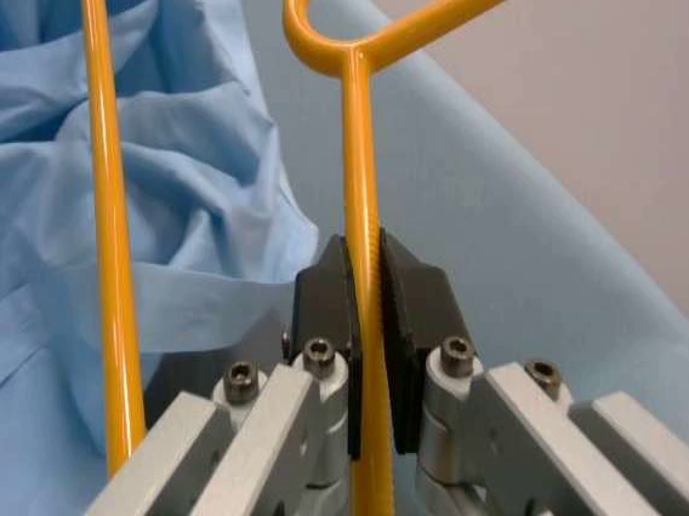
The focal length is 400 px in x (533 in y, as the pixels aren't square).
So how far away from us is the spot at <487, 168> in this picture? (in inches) It's roughly 21.1 in from the lens.
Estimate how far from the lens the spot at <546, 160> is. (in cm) It's 63.6 cm away.
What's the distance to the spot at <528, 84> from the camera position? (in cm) It's roughly 64.2 cm from the lens.
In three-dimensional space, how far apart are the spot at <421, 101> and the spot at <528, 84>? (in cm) Somewhere around 20.5 cm.
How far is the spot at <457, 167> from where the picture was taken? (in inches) I'd say 21.5 in.
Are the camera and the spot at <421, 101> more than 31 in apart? Nope
